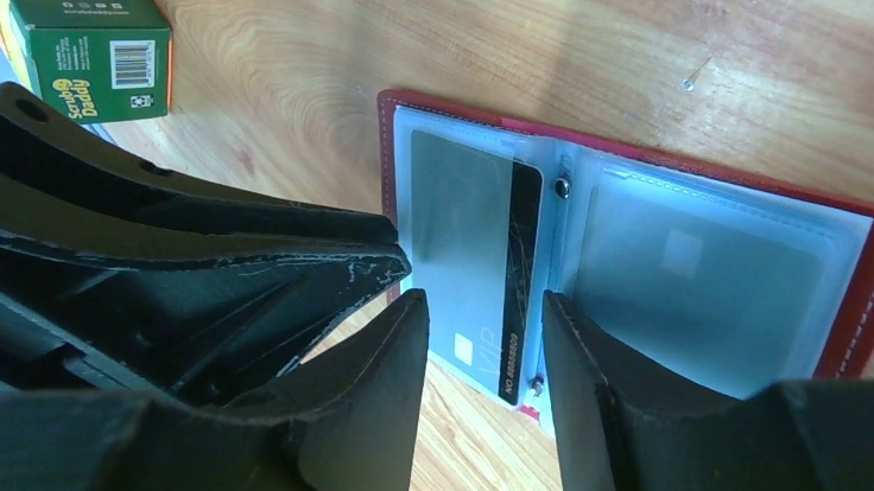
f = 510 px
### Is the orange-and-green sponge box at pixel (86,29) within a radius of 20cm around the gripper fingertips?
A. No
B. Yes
A

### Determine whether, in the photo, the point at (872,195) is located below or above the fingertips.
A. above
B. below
A

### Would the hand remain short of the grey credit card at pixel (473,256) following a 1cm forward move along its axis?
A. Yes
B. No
A

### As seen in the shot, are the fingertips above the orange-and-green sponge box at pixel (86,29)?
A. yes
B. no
B

